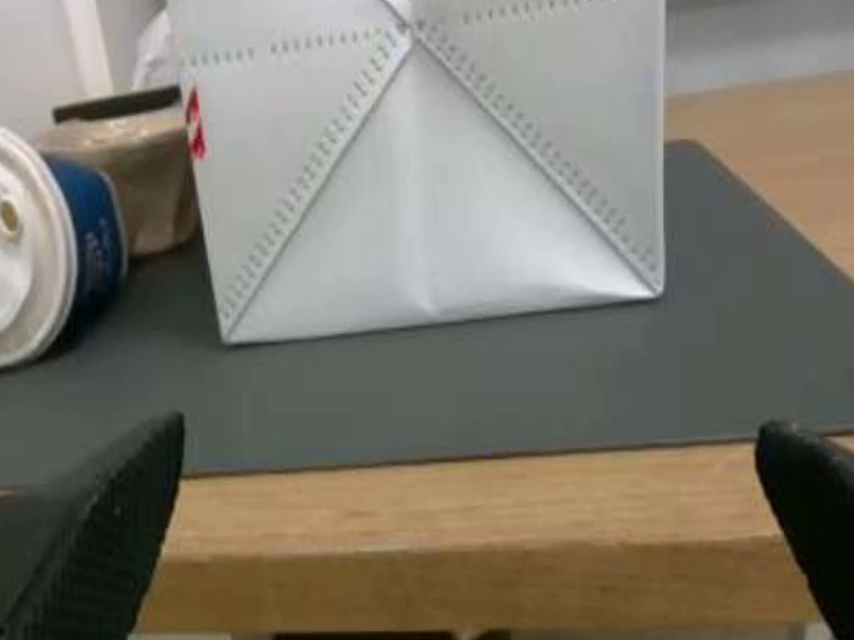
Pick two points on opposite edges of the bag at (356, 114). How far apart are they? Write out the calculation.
Actual span ≈ 19.3 cm
Opposite edges: (186, 114), (661, 114)
Span in pixels = 661 − 186 = 475 px
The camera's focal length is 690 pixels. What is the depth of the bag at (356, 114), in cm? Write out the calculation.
Distance = focal length × actual span ÷ span in pixels = 690 × 19.3 ÷ 475 = 28.0 cm
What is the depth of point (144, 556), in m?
0.10
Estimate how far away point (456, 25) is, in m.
0.27
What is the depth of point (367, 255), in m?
0.30
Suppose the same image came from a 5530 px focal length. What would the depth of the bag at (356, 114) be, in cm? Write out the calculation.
Distance = focal length × actual span ÷ span in pixels = 5530 × 19.3 ÷ 475 = 224.7 cm
